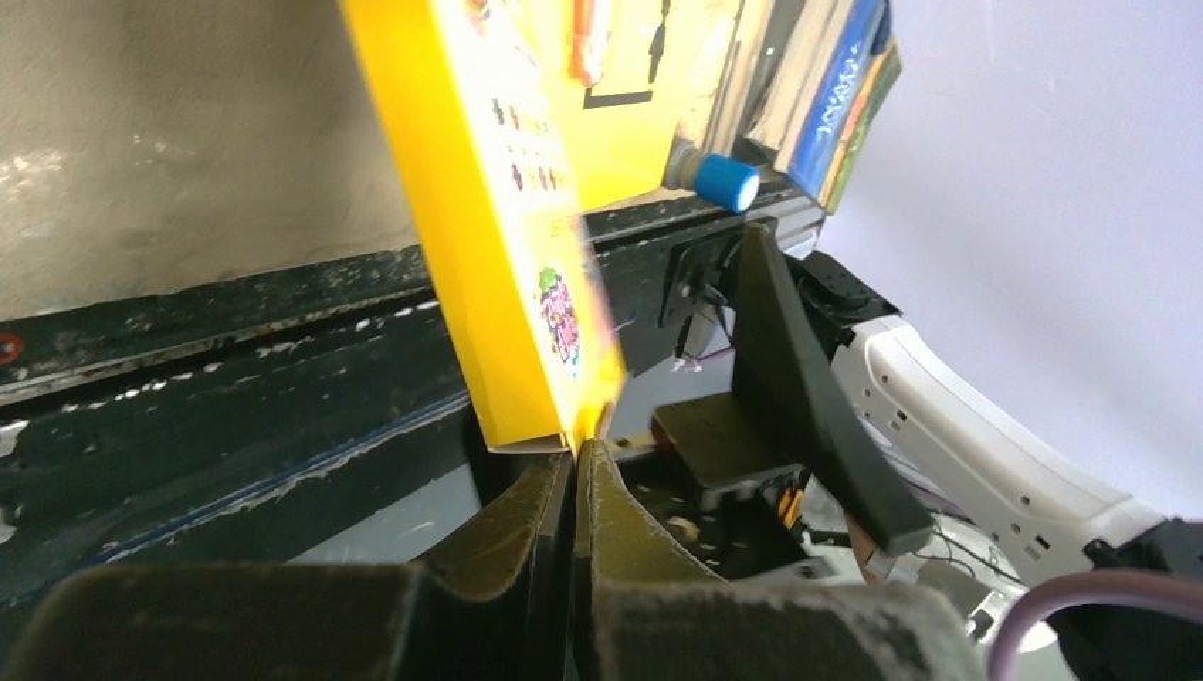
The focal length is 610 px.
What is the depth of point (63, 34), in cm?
14.2
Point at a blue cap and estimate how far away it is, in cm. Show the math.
Location: (724, 183)
Edge pixels: (698, 169), (754, 195)
Apparent size = sqrt((754 - 698)^2 + (195 - 169)^2) = 62 px
Real size ≈ 3.7 cm
Depth = focal length * real size / apparent size = 610 * 3.7 / 62 = 36.4 cm
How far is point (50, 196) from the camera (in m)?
0.15
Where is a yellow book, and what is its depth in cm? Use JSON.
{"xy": [448, 64], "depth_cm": 11.1}
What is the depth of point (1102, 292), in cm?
62.5
